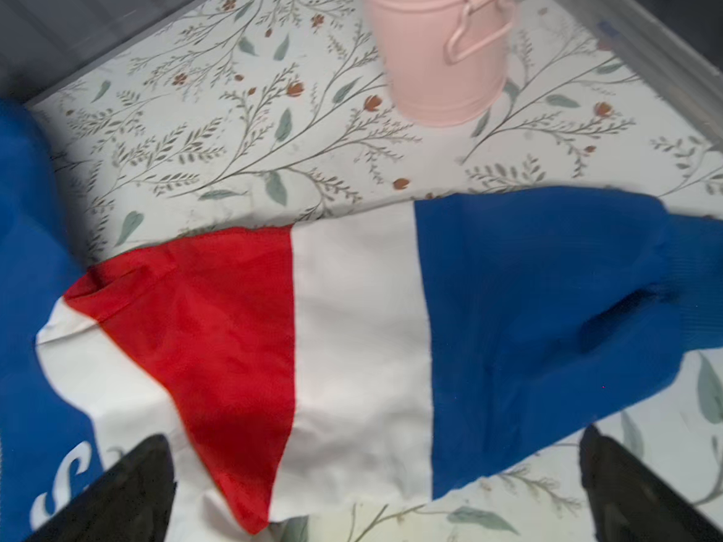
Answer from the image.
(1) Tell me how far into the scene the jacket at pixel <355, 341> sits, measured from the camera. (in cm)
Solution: 26.4 cm.
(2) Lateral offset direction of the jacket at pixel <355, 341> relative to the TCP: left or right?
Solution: Left.
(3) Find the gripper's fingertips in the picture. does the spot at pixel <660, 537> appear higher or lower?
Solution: Lower.
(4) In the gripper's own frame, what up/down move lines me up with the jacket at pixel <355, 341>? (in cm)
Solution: 9.2 cm down.
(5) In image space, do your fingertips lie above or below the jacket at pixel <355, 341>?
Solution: Below.
